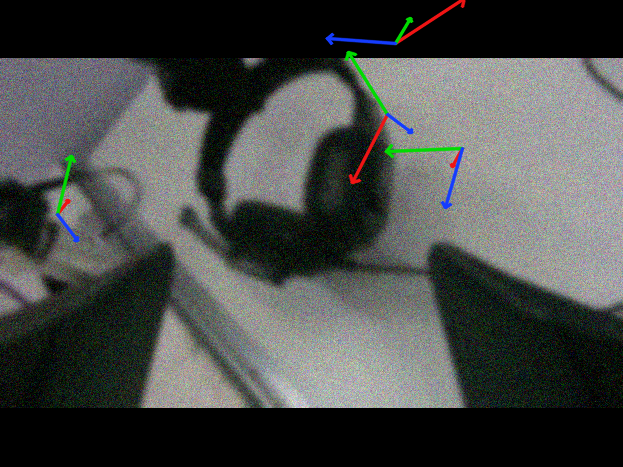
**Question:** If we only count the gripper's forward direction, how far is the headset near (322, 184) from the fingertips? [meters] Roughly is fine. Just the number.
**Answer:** 0.11

